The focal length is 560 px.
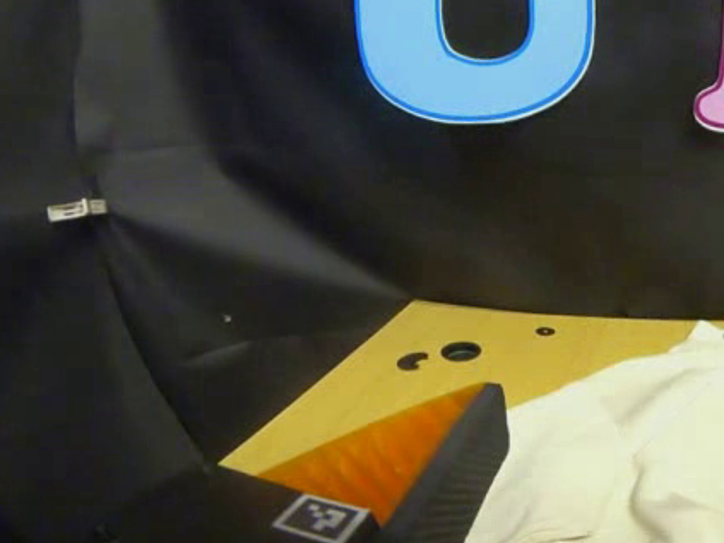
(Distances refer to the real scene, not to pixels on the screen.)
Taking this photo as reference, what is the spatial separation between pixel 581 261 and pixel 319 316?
1.443 ft

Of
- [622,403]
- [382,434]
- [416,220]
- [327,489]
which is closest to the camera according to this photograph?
[327,489]

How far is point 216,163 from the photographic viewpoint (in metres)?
0.84

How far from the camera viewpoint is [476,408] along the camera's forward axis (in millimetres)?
153

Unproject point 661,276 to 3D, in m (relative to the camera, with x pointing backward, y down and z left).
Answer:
(-0.614, 0.017, -0.369)

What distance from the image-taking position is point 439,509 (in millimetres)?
114

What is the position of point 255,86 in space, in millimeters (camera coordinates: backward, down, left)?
(-758, -279, 173)

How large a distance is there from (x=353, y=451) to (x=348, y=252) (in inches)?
28.04

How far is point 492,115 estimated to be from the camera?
0.58 meters

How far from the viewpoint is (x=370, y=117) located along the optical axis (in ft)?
2.26

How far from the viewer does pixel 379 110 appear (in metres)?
0.68

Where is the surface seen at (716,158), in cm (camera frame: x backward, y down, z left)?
(-49.0, -13.4, -38.1)

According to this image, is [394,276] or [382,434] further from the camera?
[394,276]

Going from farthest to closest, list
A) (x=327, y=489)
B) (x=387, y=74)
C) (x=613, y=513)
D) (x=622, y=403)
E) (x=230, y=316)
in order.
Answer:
(x=230, y=316)
(x=387, y=74)
(x=622, y=403)
(x=613, y=513)
(x=327, y=489)

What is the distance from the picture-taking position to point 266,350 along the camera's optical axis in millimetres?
913

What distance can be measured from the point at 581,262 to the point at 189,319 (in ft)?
2.04

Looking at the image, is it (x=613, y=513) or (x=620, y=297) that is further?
(x=620, y=297)

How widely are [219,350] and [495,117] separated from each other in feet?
2.02

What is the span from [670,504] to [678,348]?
0.27 meters

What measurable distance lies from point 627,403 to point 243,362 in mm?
610

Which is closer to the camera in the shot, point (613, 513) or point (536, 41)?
point (613, 513)

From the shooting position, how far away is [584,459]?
1.510 ft

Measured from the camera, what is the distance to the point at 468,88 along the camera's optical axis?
0.58m
